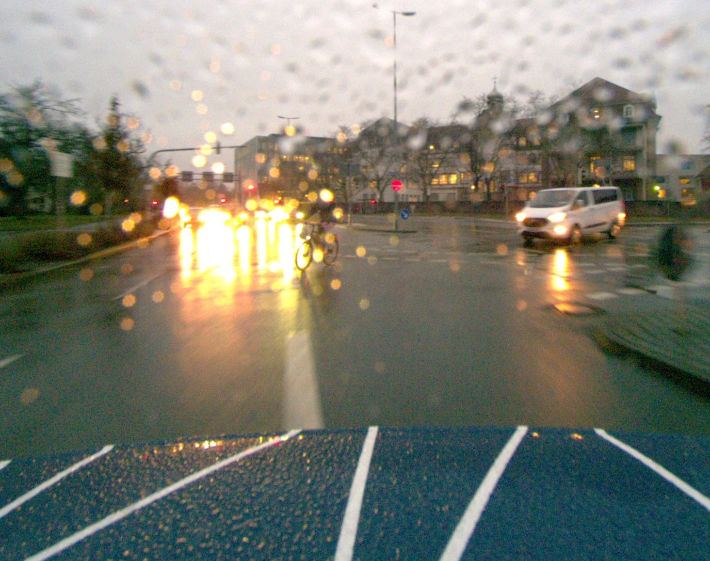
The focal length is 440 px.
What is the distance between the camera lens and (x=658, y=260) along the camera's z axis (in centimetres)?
433

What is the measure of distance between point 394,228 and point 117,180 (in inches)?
535

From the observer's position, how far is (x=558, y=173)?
61.7 meters

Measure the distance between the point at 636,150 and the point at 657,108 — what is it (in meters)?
7.82

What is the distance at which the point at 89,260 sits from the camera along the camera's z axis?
14.8 metres

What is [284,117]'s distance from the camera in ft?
170

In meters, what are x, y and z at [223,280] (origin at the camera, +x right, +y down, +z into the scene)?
(-2.94, -0.03, 10.22)

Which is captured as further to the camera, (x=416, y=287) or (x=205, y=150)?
(x=205, y=150)

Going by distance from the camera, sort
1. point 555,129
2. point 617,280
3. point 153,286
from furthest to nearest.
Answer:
point 555,129
point 153,286
point 617,280

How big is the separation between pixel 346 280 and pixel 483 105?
60.5 metres

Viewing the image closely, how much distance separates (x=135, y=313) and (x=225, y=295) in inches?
64.6

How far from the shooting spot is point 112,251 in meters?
17.0

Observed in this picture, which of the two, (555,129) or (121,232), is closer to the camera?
(121,232)

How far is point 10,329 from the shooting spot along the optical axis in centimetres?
680

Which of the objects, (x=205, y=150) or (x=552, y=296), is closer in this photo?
(x=552, y=296)

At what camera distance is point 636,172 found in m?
65.8

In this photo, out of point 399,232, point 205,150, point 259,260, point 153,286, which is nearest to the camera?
point 153,286

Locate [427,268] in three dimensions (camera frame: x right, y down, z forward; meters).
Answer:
(1.83, -0.31, 10.99)

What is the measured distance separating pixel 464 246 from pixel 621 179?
215ft

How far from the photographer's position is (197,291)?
915 cm

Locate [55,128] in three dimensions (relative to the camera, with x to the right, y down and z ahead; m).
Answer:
(-16.90, -8.61, 24.62)

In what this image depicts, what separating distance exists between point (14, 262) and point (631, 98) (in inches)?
3156

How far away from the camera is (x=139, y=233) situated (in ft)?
73.8
